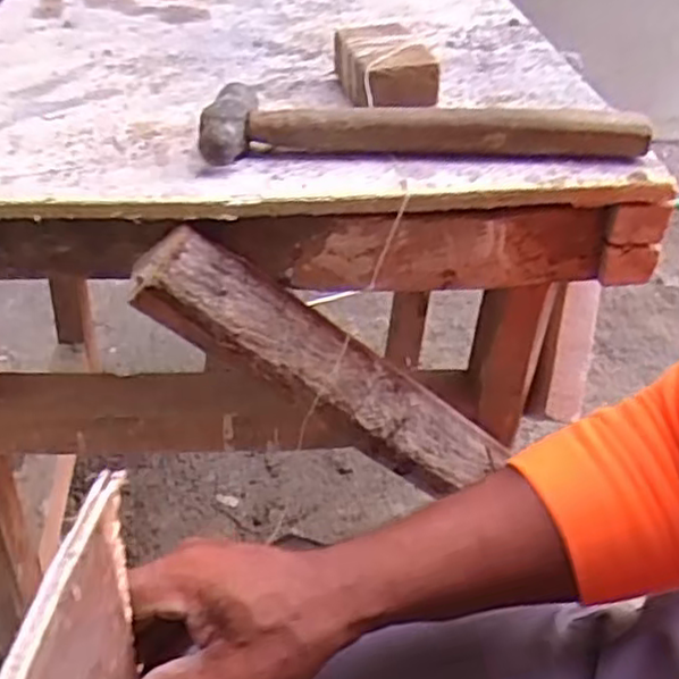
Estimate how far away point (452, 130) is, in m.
0.48
